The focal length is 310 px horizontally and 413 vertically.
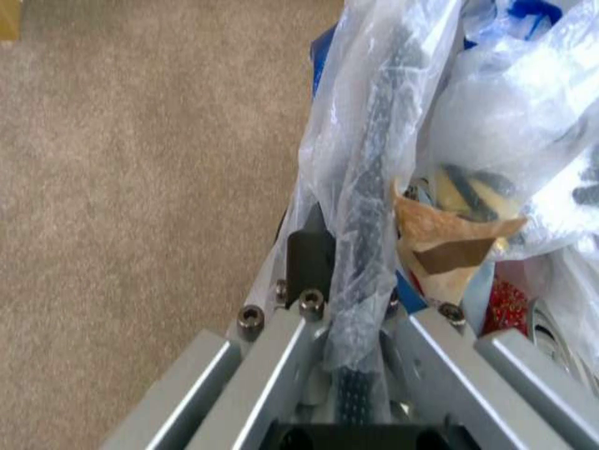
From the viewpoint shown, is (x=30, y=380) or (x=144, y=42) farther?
(x=144, y=42)

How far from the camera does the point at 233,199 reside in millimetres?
496

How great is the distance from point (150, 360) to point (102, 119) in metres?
0.306

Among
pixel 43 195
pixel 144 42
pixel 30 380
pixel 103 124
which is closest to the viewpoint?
pixel 30 380

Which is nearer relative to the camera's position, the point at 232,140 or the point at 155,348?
the point at 155,348

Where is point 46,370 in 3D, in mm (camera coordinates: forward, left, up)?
(386, 323, -140)

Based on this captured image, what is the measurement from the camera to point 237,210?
1.613 ft

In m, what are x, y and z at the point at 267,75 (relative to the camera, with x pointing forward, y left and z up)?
(0.585, 0.057, 0.219)

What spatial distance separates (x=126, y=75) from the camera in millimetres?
526

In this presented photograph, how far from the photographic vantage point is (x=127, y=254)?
0.439 meters

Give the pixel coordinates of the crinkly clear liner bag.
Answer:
(499,125)

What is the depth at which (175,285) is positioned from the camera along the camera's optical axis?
44.0 centimetres

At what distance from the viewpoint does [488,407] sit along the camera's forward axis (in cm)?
6.3

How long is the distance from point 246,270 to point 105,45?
1.318ft

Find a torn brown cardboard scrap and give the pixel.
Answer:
(447, 240)

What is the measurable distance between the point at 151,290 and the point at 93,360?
95 millimetres

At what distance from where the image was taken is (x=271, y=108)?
22.22 inches

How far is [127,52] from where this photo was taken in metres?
0.541

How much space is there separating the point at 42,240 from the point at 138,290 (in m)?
0.145
